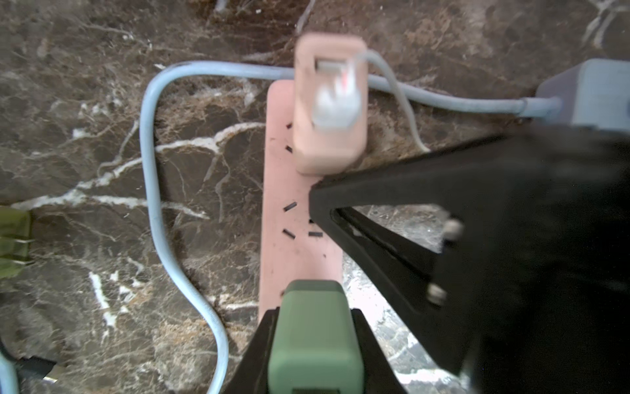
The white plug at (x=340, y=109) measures 1.5 cm across.
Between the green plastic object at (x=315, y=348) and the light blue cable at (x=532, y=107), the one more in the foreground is the green plastic object.
